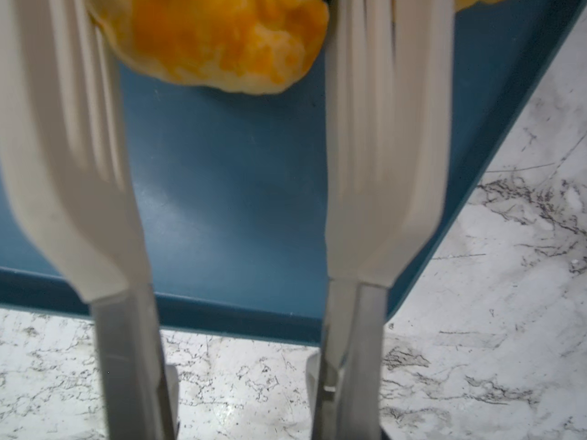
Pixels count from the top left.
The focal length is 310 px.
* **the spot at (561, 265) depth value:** 21.5 cm.
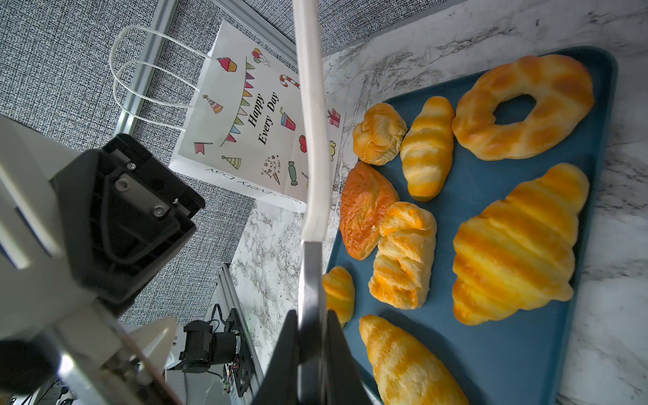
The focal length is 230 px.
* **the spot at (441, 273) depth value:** 25.3 cm.
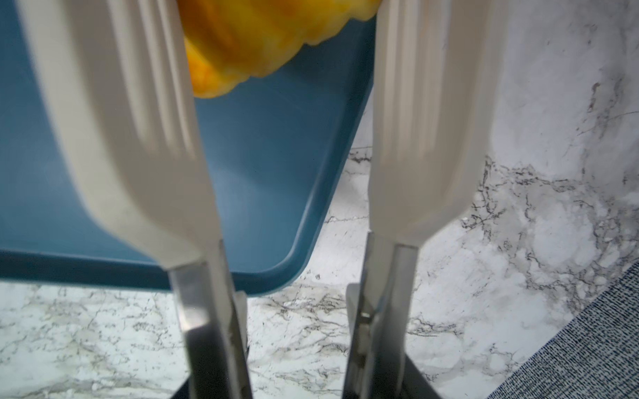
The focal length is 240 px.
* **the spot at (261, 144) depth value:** 12.3 cm.
